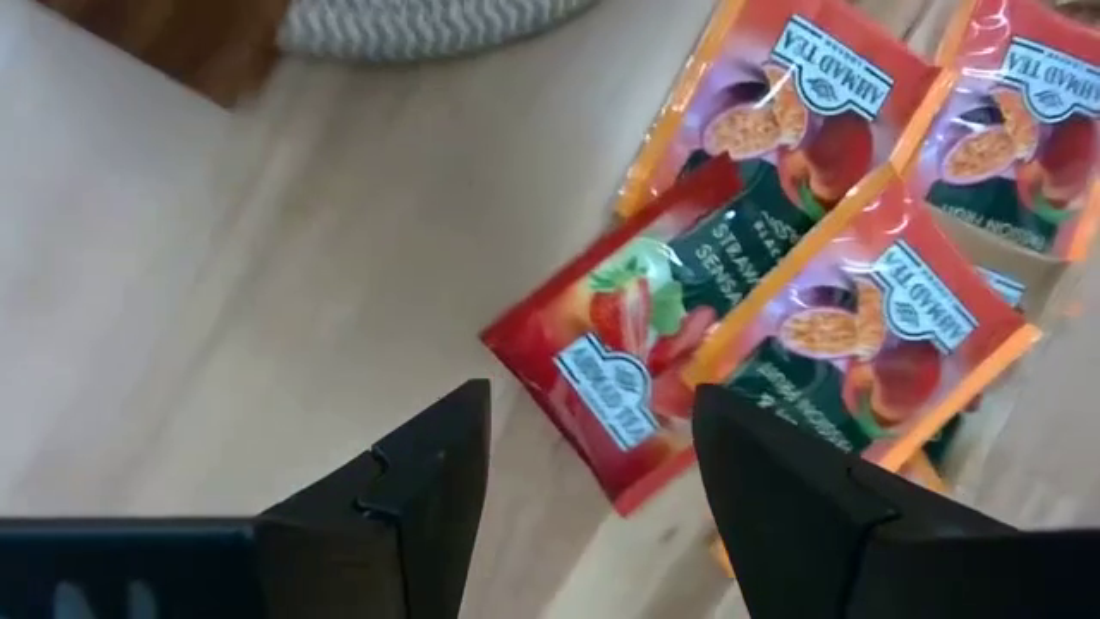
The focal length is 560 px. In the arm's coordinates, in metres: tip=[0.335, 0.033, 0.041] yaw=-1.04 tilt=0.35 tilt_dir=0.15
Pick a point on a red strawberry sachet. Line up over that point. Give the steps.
Red strawberry sachet: pixel (628, 353)
Where the gripper would land: (575, 385)
Gap right in the image ≈ 0.013 m
Gap up in the image ≈ 0.008 m
Image right, in the arm's axes = (cos(yaw), sin(yaw)) = (cos(-1.04), sin(-1.04)) = (0.506, -0.862)
Image up, in the arm's axes = (-sin(yaw), cos(yaw)) = (0.862, 0.506)
Move = gap right × image right + gap up × image up = 0.013 × (0.506, -0.862) + 0.008 × (0.862, 0.506) = (0.013, -0.007) m
New position = tip + move = (0.335, 0.033) + (0.013, -0.007) = (0.348, 0.026) m
Distance to move = √(0.013² + (-0.007)²) = 0.015 m
Lined up already (within 0.02 m)? 0.015 < 0.02, so yes
